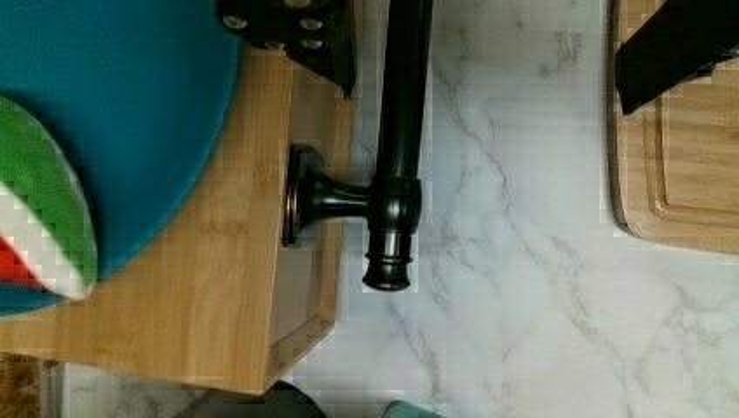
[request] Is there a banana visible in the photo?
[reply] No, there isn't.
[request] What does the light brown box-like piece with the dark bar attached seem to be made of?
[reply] Wood, possibly bamboo
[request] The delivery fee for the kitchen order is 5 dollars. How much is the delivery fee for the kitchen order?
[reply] 5 dollars
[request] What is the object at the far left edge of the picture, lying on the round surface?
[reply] It is a toy-like watermelon slice with green, white and red bands.
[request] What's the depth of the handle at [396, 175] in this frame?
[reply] ~10.3 in
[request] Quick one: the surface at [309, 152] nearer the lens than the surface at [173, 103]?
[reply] no
